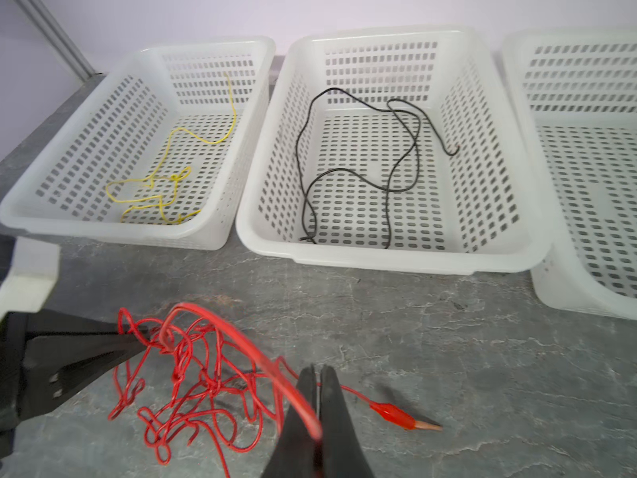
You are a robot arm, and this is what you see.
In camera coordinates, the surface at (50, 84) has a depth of 0.614 meters.
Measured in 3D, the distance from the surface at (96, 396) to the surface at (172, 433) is 0.102 meters.
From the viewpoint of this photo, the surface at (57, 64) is 0.619 meters away.
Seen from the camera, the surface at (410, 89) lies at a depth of 0.419 meters.
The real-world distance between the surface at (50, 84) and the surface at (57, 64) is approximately 0.049 meters.
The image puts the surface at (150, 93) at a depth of 0.463 meters.
